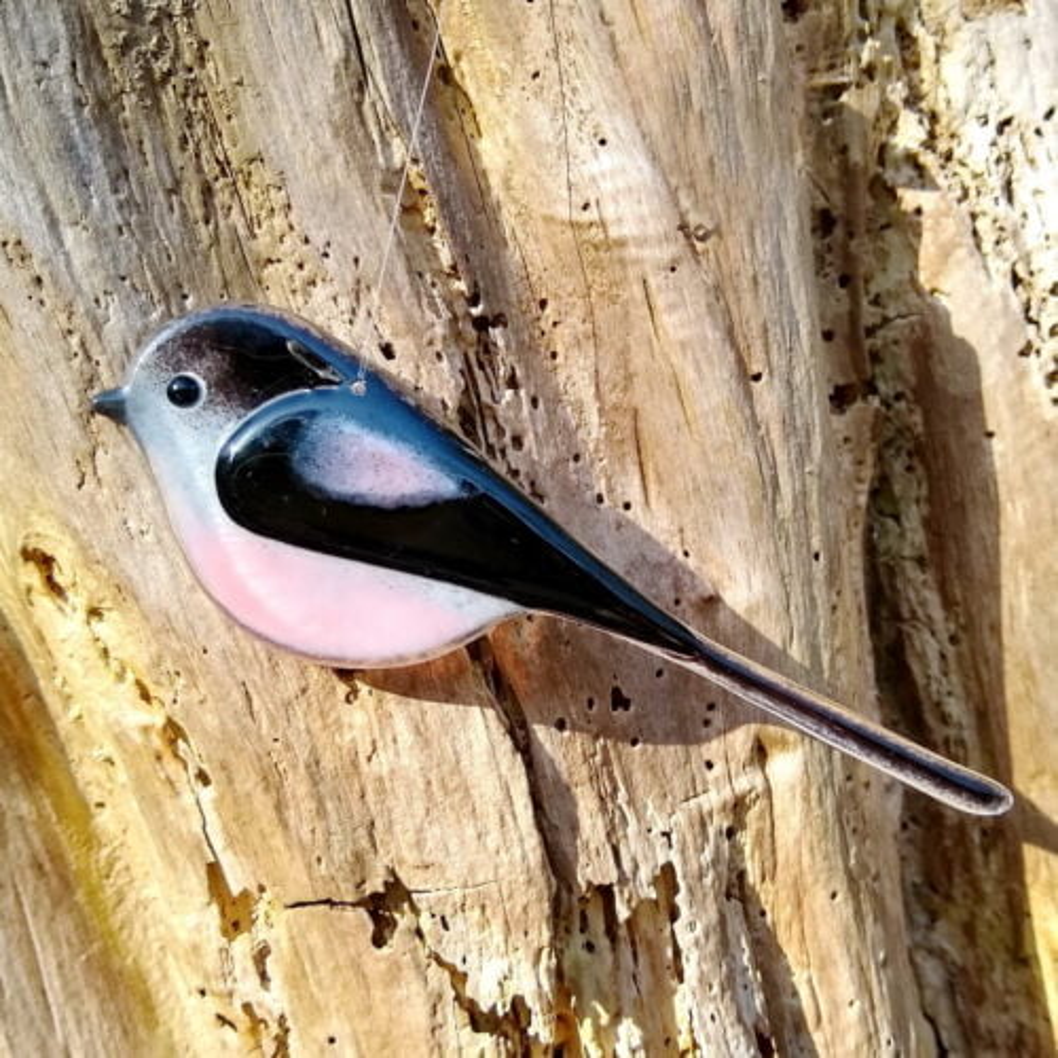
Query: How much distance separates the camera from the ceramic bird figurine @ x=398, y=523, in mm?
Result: Approximately 240 millimetres.
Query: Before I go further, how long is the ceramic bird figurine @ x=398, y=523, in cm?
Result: Around 14 centimetres long.
